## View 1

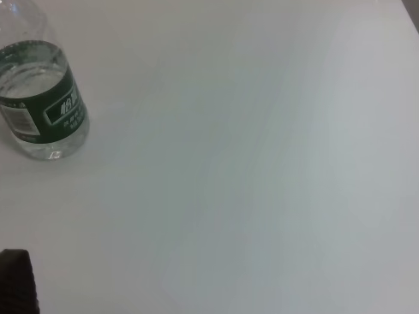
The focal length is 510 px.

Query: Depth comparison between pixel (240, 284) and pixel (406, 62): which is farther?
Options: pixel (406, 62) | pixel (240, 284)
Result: pixel (406, 62)
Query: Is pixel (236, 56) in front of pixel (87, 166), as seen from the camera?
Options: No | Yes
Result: No
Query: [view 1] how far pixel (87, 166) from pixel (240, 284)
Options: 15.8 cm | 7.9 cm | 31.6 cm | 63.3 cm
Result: 15.8 cm
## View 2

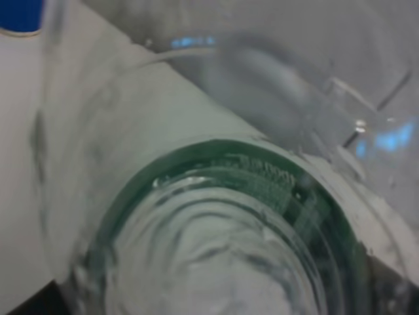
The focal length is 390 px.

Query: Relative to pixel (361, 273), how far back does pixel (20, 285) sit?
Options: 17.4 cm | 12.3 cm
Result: 17.4 cm
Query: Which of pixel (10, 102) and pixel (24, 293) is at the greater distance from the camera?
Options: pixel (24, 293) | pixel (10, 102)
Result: pixel (10, 102)
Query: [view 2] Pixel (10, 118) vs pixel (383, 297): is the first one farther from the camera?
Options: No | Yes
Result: Yes
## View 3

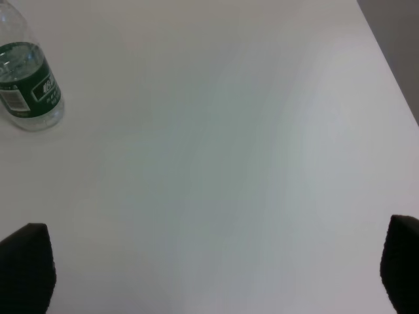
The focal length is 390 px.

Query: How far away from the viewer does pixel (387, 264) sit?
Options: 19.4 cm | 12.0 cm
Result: 12.0 cm
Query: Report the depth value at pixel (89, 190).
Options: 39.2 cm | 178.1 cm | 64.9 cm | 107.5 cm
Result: 39.2 cm
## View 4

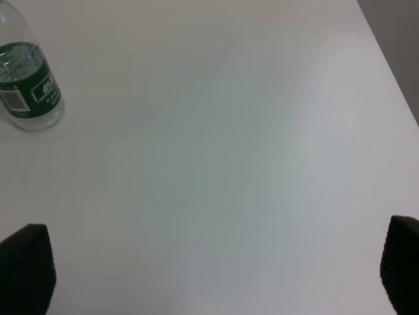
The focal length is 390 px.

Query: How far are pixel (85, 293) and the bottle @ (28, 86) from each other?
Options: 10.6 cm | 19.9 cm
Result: 19.9 cm
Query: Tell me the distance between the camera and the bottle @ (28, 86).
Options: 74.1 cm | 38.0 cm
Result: 38.0 cm
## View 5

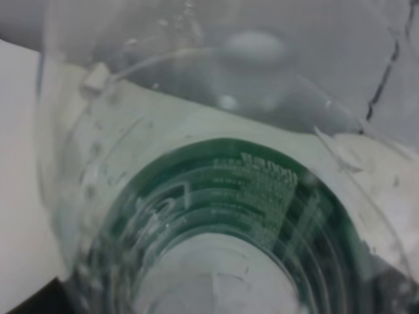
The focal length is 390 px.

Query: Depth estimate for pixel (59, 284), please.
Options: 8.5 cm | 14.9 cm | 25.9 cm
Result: 8.5 cm
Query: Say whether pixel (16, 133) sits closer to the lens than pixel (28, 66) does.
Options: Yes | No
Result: Yes
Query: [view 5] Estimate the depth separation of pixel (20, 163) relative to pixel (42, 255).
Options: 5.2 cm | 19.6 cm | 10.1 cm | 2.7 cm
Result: 5.2 cm
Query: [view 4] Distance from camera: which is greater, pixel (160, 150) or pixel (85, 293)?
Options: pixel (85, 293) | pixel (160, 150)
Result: pixel (160, 150)
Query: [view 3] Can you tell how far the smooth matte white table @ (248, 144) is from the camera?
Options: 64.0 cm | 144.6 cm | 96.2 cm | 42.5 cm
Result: 42.5 cm
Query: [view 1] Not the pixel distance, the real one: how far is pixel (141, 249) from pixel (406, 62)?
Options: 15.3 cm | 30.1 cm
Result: 30.1 cm
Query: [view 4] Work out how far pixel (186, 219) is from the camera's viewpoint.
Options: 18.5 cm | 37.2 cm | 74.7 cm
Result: 37.2 cm
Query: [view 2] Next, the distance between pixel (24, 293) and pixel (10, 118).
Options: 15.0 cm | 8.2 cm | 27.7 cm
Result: 15.0 cm
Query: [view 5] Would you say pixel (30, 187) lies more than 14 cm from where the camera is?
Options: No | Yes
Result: Yes
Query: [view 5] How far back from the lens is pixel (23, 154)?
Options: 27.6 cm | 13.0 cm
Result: 27.6 cm
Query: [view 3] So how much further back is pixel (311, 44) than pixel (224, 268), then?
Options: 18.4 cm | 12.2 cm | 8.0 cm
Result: 18.4 cm
